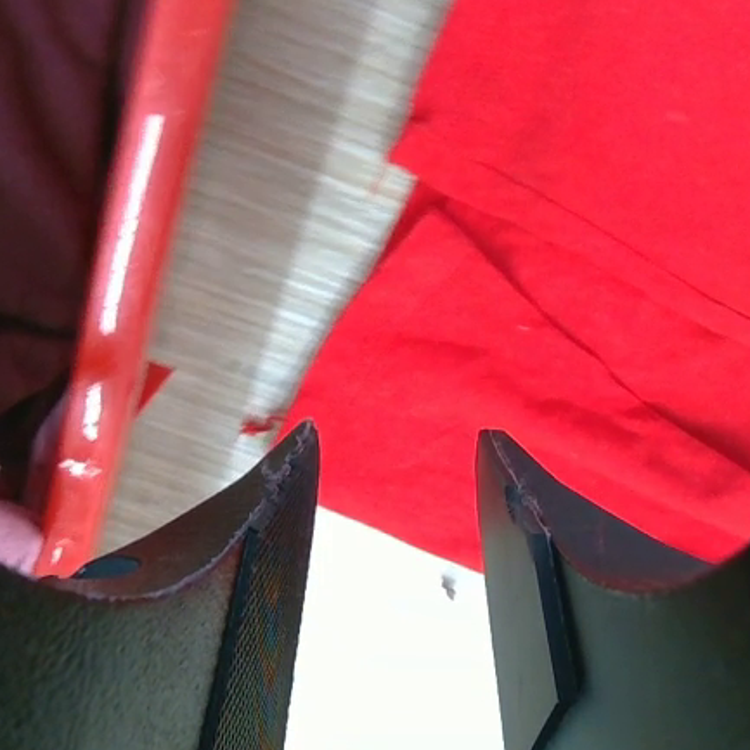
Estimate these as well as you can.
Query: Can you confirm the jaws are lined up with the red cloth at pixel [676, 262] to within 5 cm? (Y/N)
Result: N
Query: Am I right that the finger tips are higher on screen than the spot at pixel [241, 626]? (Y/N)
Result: Y.
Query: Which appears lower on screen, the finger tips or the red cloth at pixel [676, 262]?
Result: In the picture, the finger tips appear lower than the red cloth at pixel [676, 262].
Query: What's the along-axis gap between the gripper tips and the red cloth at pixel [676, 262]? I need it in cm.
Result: 9.1 cm more.
